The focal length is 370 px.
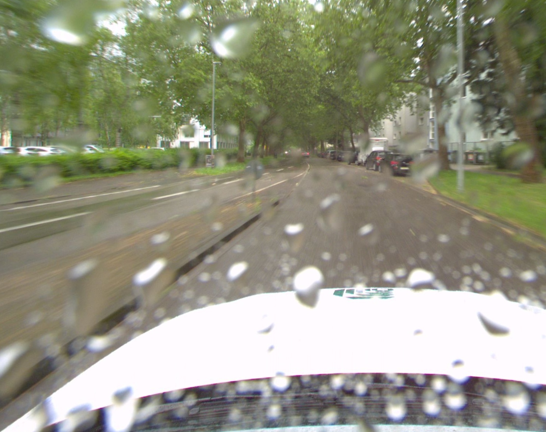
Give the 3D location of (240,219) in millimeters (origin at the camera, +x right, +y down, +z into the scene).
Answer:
(-569, 43, 7936)

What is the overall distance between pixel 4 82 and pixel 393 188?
18.8 m

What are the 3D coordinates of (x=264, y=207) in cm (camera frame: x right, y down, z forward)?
(-13, -23, 971)

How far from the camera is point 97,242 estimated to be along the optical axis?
6.47 metres

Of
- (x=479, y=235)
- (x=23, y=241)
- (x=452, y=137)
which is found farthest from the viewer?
(x=452, y=137)

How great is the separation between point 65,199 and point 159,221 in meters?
7.99

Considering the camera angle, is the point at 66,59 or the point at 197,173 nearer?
the point at 66,59

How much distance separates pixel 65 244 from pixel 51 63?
18.3m

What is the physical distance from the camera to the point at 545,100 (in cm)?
1829

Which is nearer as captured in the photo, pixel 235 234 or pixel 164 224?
pixel 235 234

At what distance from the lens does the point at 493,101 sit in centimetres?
2181

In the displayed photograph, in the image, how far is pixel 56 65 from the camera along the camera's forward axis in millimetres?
19470

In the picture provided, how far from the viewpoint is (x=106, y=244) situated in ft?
20.7

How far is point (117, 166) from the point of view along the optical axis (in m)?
25.7

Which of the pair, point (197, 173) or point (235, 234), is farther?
point (197, 173)

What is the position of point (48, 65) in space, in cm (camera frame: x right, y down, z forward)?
(-1023, -709, 1926)

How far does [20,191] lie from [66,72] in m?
7.21

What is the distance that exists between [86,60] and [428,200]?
58.9 ft

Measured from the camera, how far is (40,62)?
21.6m

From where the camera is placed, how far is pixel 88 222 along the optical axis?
29.5ft

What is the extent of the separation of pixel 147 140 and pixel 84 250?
73.8 meters

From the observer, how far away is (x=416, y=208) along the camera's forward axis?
8.90m

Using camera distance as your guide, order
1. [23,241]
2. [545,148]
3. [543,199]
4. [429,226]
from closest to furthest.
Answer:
[429,226], [23,241], [543,199], [545,148]
